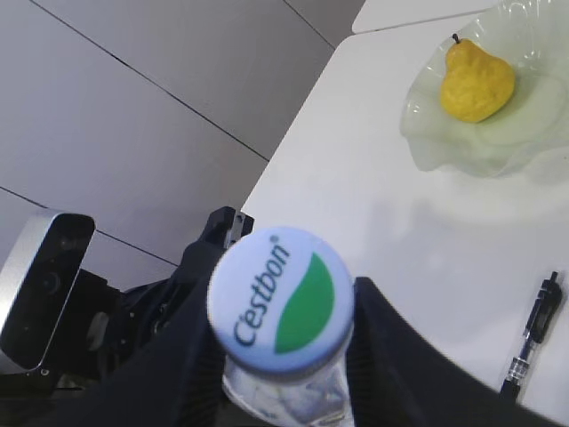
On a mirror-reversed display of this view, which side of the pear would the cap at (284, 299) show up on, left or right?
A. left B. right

B. right

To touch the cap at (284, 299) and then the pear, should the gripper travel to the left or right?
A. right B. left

A. right

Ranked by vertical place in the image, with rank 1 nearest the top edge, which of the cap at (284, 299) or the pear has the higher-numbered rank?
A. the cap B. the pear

A. the cap

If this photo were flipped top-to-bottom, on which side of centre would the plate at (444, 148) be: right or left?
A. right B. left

A. right

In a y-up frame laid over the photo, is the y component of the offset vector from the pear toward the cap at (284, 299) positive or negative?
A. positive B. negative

B. negative

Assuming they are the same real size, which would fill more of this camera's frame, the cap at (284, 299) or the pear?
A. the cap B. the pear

A. the cap

